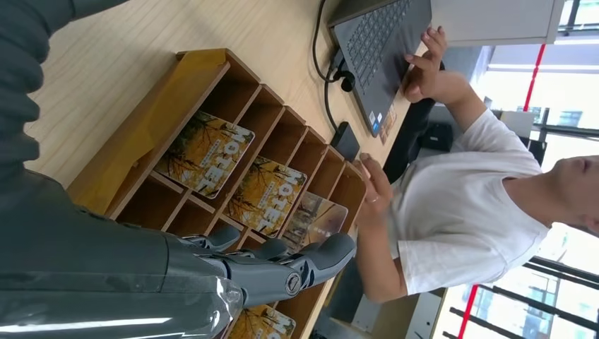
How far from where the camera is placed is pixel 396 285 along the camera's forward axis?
67.0 cm

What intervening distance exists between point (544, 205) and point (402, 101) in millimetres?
381

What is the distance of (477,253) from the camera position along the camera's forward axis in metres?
0.67

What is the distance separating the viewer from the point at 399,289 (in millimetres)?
673

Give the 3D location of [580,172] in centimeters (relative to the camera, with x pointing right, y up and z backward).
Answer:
(56.0, 0.2, -59.7)

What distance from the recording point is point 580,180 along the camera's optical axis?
59.5cm

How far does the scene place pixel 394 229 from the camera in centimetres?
81.3

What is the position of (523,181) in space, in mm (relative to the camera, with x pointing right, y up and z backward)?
(523, -19, -701)

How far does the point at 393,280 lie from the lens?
665mm

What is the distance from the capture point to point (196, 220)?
0.722 feet

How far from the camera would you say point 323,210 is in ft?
0.87

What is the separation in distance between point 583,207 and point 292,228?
659mm

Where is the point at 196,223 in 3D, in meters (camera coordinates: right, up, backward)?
(-0.074, -0.036, -0.219)

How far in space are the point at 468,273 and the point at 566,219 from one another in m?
0.23

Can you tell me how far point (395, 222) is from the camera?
0.81m
